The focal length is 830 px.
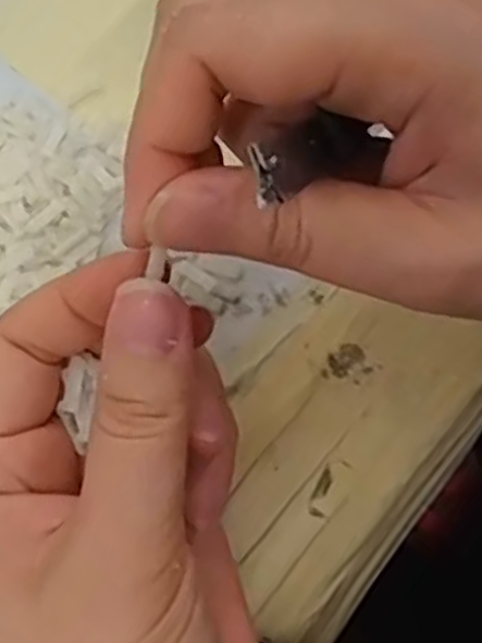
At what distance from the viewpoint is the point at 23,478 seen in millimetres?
185

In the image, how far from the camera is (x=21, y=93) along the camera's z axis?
25.3 cm

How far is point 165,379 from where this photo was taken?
169 millimetres

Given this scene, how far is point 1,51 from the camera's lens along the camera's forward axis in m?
0.26

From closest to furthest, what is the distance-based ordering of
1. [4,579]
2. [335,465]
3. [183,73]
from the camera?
[183,73] < [4,579] < [335,465]

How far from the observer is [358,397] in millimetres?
250

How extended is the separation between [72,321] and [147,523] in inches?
1.93

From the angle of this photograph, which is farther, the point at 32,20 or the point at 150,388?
the point at 32,20

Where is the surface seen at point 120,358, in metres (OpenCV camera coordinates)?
(-0.025, 0.007, 0.171)

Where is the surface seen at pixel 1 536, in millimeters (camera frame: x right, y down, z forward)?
(-51, 45, 176)

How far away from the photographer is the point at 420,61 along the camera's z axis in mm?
147

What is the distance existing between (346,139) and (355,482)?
112mm

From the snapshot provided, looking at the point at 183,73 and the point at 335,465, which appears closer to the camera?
the point at 183,73

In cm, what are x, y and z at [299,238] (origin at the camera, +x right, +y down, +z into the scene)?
(1.1, -1.6, 16.3)

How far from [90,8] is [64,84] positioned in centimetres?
2.9

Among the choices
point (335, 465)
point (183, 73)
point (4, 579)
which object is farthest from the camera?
point (335, 465)

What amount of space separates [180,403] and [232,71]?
66mm

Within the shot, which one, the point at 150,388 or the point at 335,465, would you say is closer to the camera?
the point at 150,388

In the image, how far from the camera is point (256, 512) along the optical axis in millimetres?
239

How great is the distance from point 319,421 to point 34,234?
0.323 feet

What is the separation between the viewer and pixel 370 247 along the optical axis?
16.3 centimetres

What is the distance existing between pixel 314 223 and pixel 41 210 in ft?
0.34

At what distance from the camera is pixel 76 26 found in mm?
262
